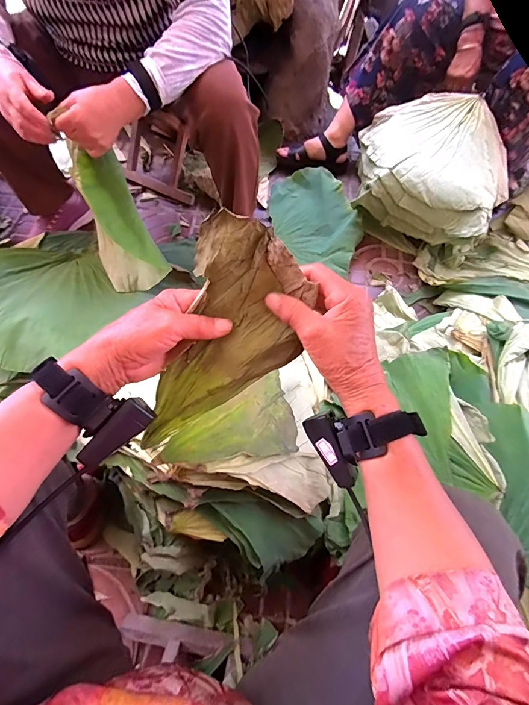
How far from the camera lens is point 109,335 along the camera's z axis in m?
0.296

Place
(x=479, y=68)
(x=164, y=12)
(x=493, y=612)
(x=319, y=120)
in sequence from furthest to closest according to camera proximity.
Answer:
(x=319, y=120) → (x=479, y=68) → (x=164, y=12) → (x=493, y=612)

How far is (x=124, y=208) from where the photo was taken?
2.142 ft

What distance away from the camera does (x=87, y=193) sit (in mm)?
657

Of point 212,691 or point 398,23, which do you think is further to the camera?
point 398,23

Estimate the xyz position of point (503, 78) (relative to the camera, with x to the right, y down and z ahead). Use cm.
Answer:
(53.5, -61.4, 78.6)

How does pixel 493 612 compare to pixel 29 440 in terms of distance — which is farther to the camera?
pixel 29 440

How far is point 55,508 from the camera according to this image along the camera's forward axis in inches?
14.30

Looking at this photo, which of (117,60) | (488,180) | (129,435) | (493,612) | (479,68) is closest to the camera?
(493,612)

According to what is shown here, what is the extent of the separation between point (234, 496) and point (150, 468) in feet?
0.432

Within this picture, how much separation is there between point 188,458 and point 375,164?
2.842ft

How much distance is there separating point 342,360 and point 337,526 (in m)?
0.398

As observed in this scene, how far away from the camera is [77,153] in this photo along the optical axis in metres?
0.658

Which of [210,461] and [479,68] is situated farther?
[479,68]

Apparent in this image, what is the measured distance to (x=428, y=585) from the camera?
23.8cm

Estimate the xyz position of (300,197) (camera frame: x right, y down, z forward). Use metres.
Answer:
(0.105, -0.453, 1.023)

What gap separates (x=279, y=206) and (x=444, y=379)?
664 mm

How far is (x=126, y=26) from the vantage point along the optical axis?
62.2cm

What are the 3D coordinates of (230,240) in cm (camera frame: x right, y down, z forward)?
(-2.8, -9.2, 28.7)

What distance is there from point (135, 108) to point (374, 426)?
61.6 centimetres

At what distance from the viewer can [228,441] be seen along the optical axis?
0.470m

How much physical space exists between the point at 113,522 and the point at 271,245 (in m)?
0.654

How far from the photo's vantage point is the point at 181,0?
56.2 centimetres
